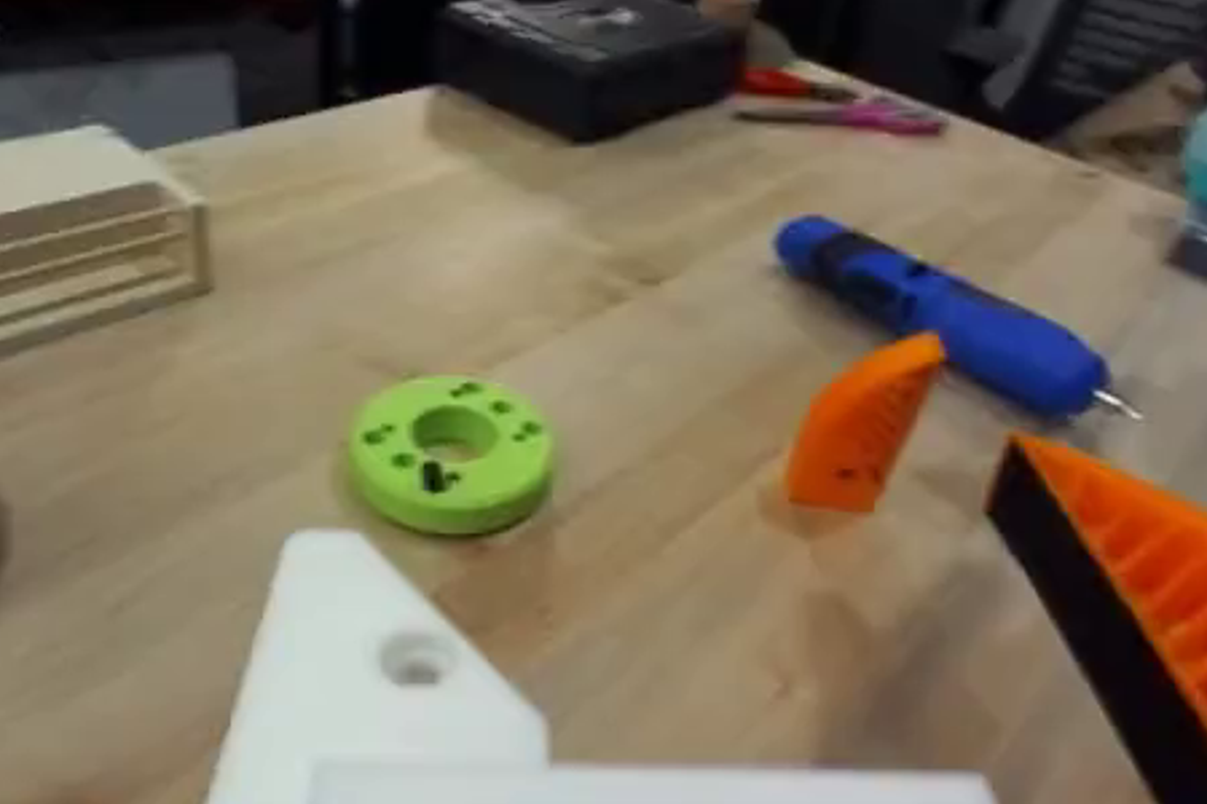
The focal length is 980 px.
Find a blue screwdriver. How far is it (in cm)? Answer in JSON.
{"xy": [1015, 349], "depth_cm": 51.4}
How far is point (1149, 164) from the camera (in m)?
1.408
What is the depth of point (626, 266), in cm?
60.4
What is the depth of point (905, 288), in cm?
55.5
